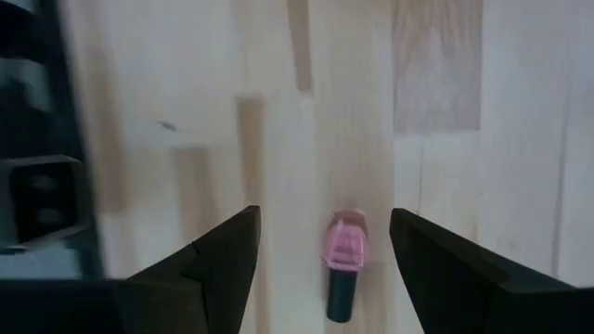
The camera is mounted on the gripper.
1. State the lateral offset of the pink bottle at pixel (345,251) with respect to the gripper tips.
right by 1.5 cm
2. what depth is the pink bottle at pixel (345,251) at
16.0 cm
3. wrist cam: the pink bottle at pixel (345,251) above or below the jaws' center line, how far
down by 4.2 cm
